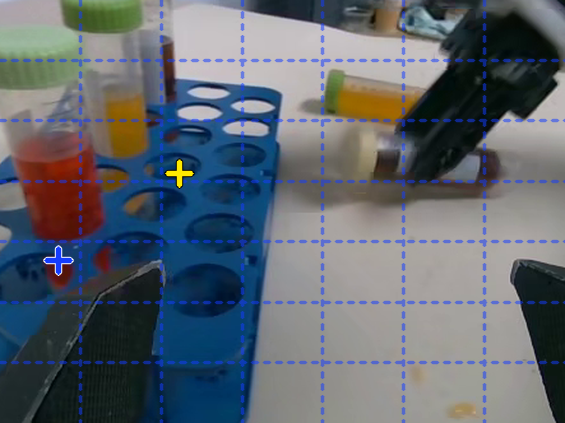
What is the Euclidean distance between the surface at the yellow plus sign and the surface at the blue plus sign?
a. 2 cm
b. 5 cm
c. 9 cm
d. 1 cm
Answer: c. 9 cm
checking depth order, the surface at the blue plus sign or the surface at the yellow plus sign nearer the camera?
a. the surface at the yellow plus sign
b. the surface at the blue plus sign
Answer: b. the surface at the blue plus sign
